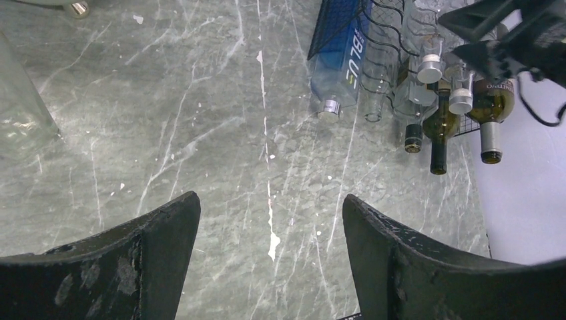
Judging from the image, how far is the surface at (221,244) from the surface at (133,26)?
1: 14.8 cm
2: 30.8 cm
2
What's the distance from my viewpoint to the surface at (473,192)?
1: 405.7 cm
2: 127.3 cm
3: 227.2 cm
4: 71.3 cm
4
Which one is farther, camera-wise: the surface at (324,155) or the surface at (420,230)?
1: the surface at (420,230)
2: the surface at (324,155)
1
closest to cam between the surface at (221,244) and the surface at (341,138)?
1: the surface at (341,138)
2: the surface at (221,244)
2
